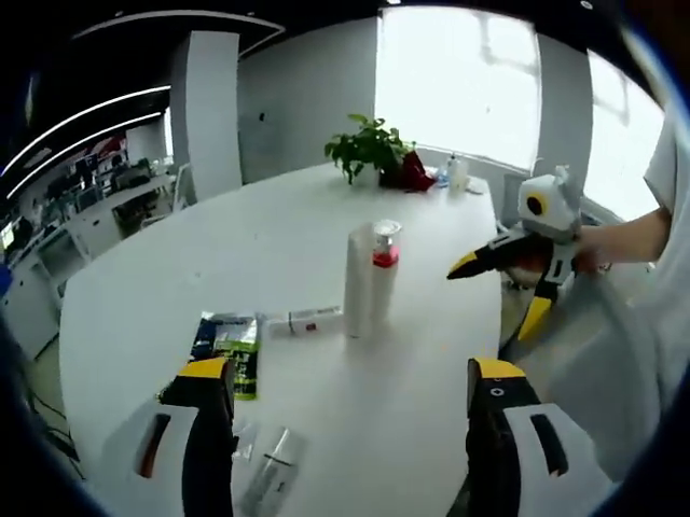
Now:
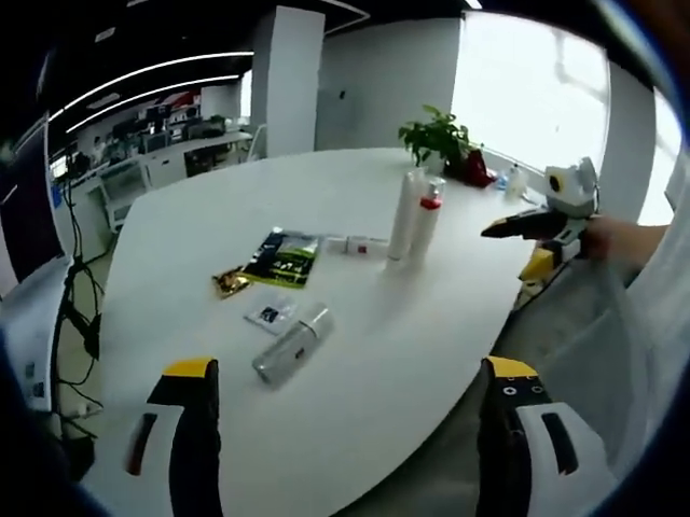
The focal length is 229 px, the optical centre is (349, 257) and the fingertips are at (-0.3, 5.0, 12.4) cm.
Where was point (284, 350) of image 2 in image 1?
[258, 494]
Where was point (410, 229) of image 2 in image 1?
[367, 301]
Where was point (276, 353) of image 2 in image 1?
[252, 502]
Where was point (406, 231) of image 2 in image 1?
[363, 303]
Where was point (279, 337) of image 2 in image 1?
[250, 480]
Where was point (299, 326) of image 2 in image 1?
[266, 461]
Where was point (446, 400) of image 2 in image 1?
[452, 485]
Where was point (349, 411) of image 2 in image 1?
out of view
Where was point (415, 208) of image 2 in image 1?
[368, 274]
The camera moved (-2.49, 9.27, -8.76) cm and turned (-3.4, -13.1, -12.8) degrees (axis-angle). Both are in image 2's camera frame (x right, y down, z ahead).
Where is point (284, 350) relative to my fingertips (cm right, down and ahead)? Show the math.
Same point in image 1: (258, 494)
Lens distortion: too large to triangulate
Depth ≈ 23.5 cm
Right of the camera ≈ -7.3 cm
Down from the camera ≈ 10.4 cm
From the fingertips = (right, down, depth) − fingertips = (-7.3, 10.4, 23.5) − (-0.3, 5.0, 12.4) = (-7.0, 5.4, 11.1) cm
Between the fingers? no
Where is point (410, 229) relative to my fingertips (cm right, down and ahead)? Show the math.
Same point in image 1: (367, 301)
Lens distortion: small
Without the rotation = (367, 301) rotated by (3.4, 13.1, 12.8) degrees = (411, 298)
Shift in y = 298 − 229 = 69 px
Pixels from centre = 298 − 257 = 41 px
Depth = (focal length × move down − pixels from centre × move ahead) ÷ shift = (229 × 9.27 − 41 × (-8.76)) ÷ 69 = (2122.83 − (-359.16)) ÷ 69 = 2481.99 ÷ 69 = 36.0 cm
Right of the camera ≈ 9.8 cm
Down from the camera ≈ -4.5 cm
From the fingertips = (right, down, depth) − fingertips = (9.8, -4.5, 36.0) − (-0.3, 5.0, 12.4) = (10.1, -9.5, 23.6) cm
Between the fingers? no
